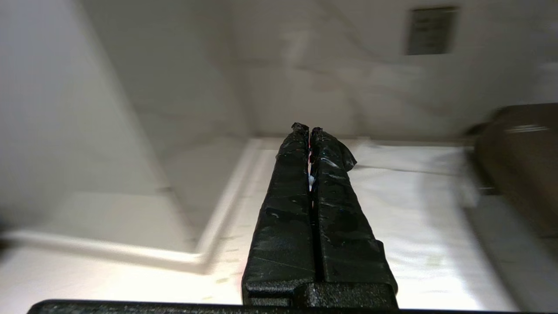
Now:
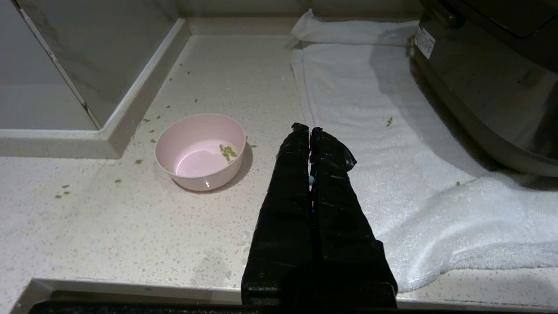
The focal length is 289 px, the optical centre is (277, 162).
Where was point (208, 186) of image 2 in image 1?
out of view
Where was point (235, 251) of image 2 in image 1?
out of view
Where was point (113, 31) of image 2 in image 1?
[213, 176]
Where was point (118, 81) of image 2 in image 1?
[212, 212]
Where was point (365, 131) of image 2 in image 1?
[412, 269]
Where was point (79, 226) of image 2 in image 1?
out of view
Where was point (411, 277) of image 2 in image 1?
out of view
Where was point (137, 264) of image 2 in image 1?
out of view
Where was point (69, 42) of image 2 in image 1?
[187, 200]
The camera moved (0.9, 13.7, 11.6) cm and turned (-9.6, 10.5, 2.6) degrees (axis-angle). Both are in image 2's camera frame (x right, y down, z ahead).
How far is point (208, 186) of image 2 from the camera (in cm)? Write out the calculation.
Same point in image 1: out of view, so can't triangulate
Depth by eye: about 36.2 cm
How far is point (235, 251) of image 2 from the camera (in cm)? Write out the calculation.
Same point in image 1: out of view, so can't triangulate
Depth by eye: about 32.2 cm
